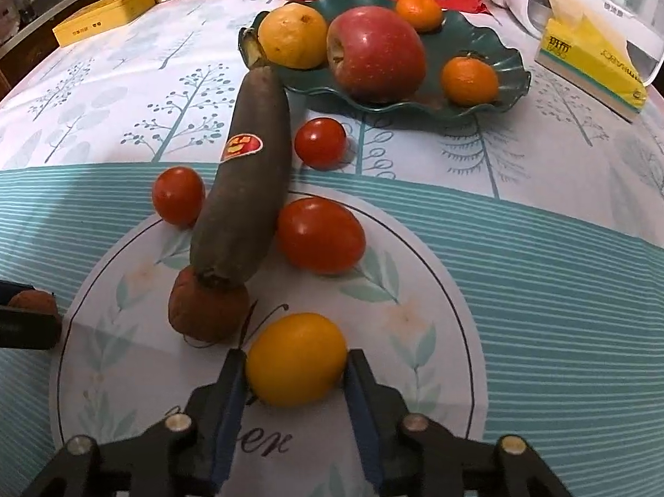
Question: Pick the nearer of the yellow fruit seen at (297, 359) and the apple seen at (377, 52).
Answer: the yellow fruit

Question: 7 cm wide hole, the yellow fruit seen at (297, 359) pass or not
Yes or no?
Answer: yes

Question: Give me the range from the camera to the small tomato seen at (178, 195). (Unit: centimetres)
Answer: 15.1 cm

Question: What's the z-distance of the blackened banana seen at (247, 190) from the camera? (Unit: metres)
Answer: 0.126 m

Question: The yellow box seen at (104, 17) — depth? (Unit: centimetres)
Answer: 36.9 cm

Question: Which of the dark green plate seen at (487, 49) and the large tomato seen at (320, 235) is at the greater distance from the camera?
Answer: the dark green plate

